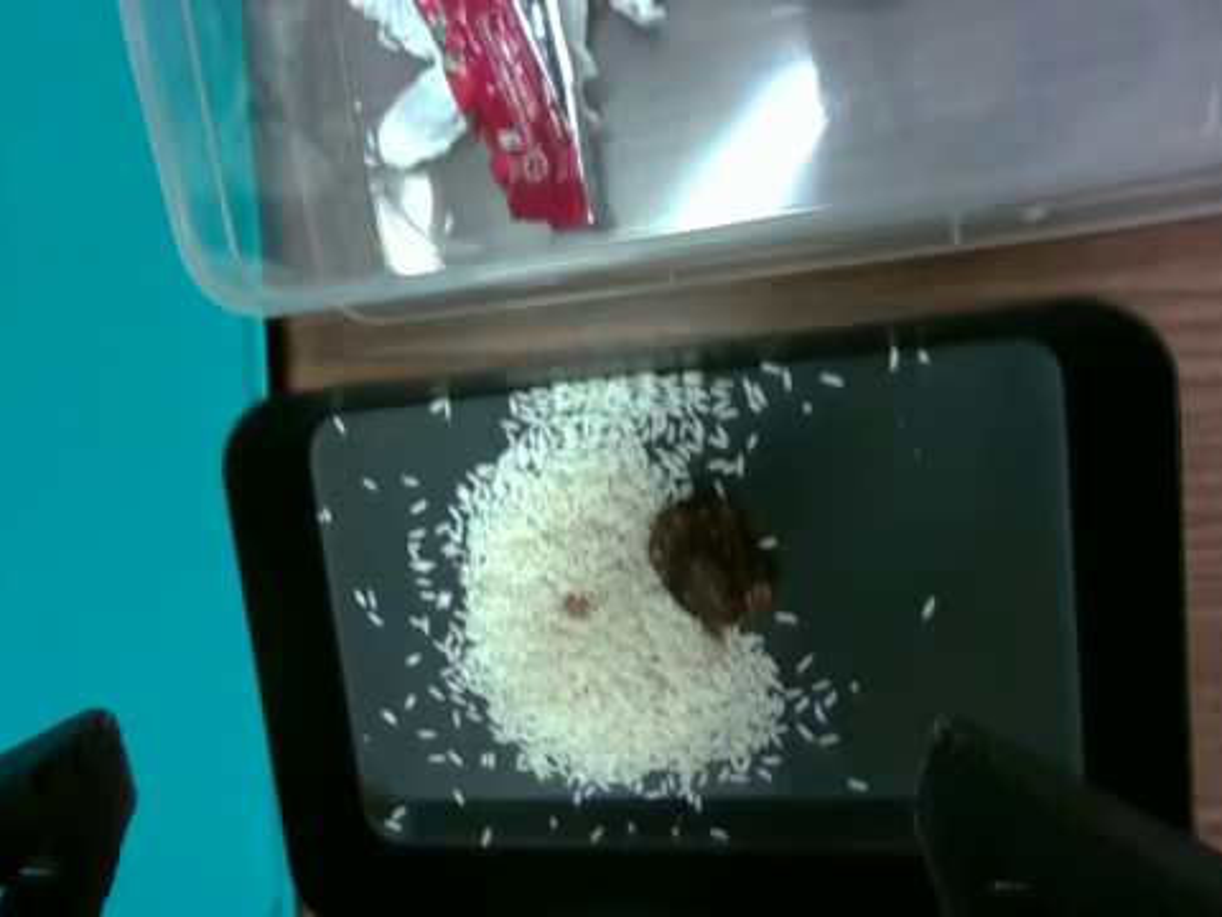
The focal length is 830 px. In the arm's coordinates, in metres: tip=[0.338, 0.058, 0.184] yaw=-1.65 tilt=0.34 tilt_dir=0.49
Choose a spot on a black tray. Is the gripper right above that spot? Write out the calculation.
Black tray: pixel (981, 462)
Spot straight below the gripper: (629, 483)
Offset right in the image ≈ 0.109 m
Offset up in the image ≈ 0.011 m
Image right, in the arm's axes = (cos(yaw), sin(yaw)) = (cos(-1.65), sin(-1.65)) = (-0.079, -0.997)
Image up, in the arm's axes = (-sin(yaw), cos(yaw)) = (0.997, -0.079)
Move = offset right * image right + offset up * image up = 0.109 * (-0.079, -0.997) + 0.011 * (0.997, -0.079) = (0.002, -0.110) m
Target = tip + move = (0.338, 0.058) + (0.002, -0.110) = (0.340, -0.052) m
Length of the move = sqrt(0.002^2 + (-0.110)^2) = 0.110 m
Lined up (within 0.02 m)? 0.110 >= 0.02, so no
